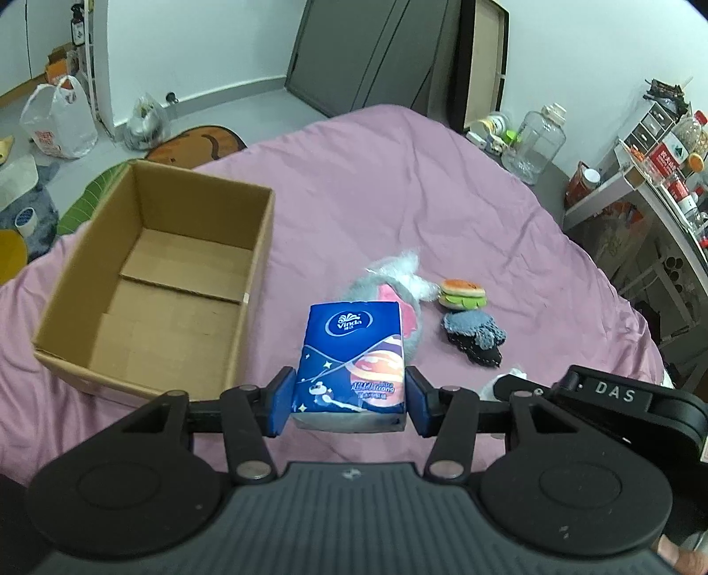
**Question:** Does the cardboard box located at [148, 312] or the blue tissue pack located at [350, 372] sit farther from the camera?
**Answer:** cardboard box

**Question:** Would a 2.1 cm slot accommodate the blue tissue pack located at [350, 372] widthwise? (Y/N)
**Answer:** N

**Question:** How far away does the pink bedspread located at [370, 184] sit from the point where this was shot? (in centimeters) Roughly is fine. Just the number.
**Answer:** 45

